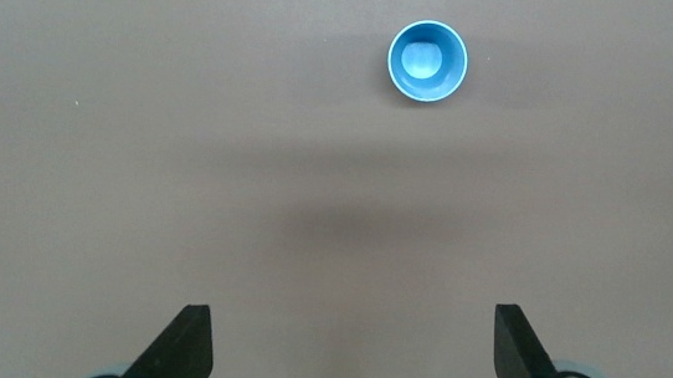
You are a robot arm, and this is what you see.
Q: Compute the depth of the blue cup in camera coordinates. (Unit: m) Roughly is fine.
A: 0.59
Q: For my lab report, what is the width of the blue cup? (Unit: m) Roughly is fine.
A: 0.09
